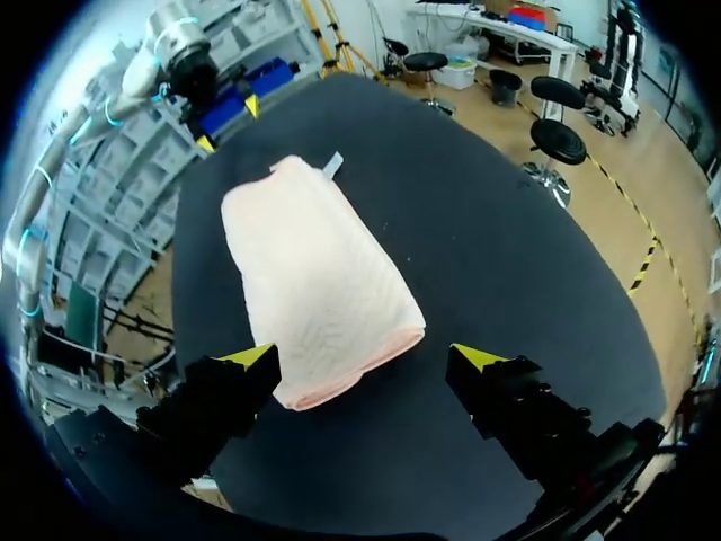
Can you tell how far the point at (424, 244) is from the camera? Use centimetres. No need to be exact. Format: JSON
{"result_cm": 28}
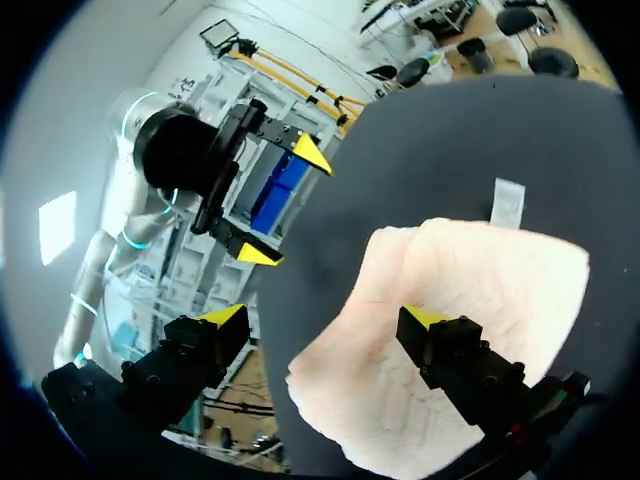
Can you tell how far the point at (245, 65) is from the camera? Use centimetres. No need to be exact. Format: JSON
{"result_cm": 115}
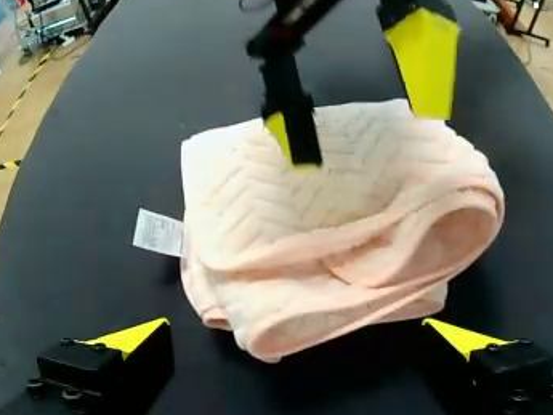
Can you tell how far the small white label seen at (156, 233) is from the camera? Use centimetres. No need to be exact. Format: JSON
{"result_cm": 24}
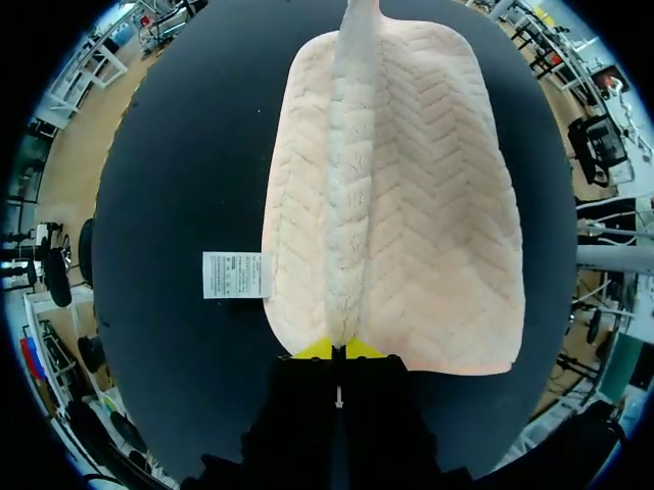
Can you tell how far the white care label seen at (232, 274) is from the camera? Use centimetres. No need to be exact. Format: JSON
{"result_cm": 12}
